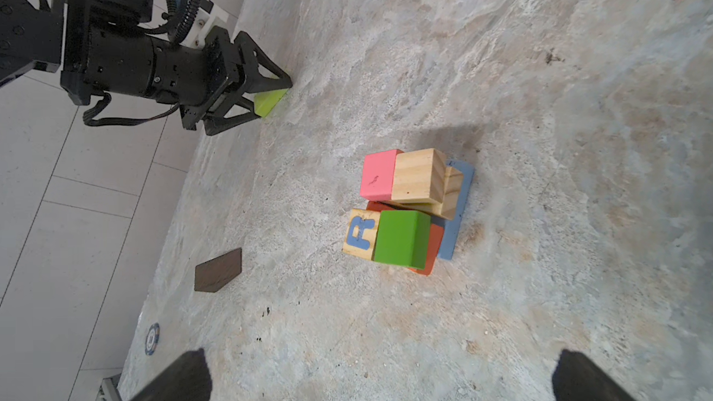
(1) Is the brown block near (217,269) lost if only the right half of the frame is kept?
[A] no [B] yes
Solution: B
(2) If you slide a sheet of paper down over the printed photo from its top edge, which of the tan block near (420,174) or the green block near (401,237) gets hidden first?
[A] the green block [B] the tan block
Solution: B
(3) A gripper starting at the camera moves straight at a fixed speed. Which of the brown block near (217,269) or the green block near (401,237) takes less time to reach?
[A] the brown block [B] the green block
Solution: B
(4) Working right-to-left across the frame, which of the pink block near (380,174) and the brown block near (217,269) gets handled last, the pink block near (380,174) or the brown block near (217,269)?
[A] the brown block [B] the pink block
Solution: A
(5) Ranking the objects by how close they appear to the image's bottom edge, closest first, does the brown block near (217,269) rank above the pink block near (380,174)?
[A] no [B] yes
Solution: B
